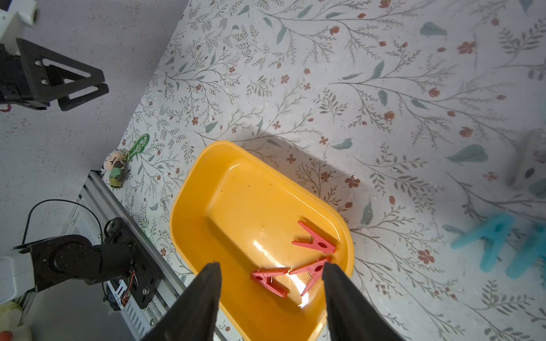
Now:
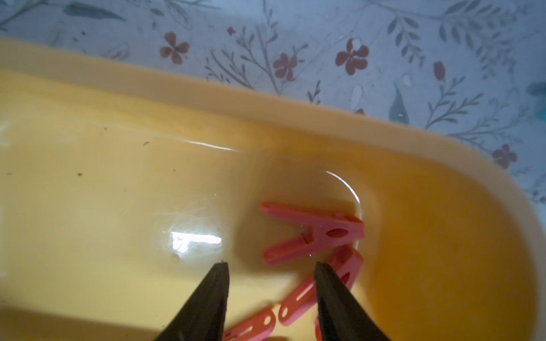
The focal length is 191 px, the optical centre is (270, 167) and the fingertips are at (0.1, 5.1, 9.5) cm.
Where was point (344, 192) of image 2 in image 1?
[330, 229]
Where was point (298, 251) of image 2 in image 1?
[305, 245]
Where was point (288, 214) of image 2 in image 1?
[306, 228]
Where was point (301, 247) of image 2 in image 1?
[307, 244]
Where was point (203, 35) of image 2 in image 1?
[301, 157]
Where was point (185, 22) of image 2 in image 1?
[297, 152]
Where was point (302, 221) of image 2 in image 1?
[311, 234]
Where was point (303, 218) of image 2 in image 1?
[311, 233]
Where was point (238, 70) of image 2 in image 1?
[308, 172]
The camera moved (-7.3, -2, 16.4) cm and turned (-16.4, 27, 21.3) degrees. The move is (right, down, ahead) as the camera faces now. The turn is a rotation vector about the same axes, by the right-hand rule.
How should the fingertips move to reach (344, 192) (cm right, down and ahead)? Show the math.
In image 1: (330, 229)
Lens distortion: small
Corrected for the turn = (330, 229) rotated by (16.4, -27, -21.3) degrees = (246, 164)
Shift in x = 246 - 344 = -98 px
Pixels from centre = 246 - 270 = -24 px
Depth = (focal length × move right - pixels from centre × move ahead) / shift = (191 × (-7.3) - (-24) × 16.4) / (-98) = (-1394.3 - (-393.6)) / (-98) = -1000.7 / (-98) = 10.2 cm
Right of the camera = (x - centre x) × depth / focal length = (344 - 270) × 10.2 / 191 = 4.0 cm
Down from the camera = (y - centre y) × depth / focal length = (192 - 167) × 10.2 / 191 = 1.3 cm
Offset = (right, down, depth) - fingertips = (4.0, 1.3, 10.2) - (0.1, 5.1, 9.5) = (3.9, -3.8, 0.7) cm
Is that point where the fingertips would close? no
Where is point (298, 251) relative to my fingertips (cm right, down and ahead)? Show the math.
In image 1: (305, 245)
Lens distortion: small
Corrected for the turn = (305, 245) rotated by (16.4, -27, -21.3) degrees = (230, 186)
Shift in x = 230 - 298 = -68 px
Pixels from centre = 230 - 270 = -40 px
Depth = (focal length × move right - pixels from centre × move ahead) / shift = (191 × (-7.3) - (-40) × 16.4) / (-68) = (-1394.3 - (-656)) / (-68) = -738.3 / (-68) = 10.9 cm
Right of the camera ≈ 1.6 cm
Down from the camera ≈ 4.4 cm
Offset = (right, down, depth) - fingertips = (1.6, 4.4, 10.9) - (0.1, 5.1, 9.5) = (1.5, -0.7, 1.4) cm
Is that point where the fingertips would close? maybe
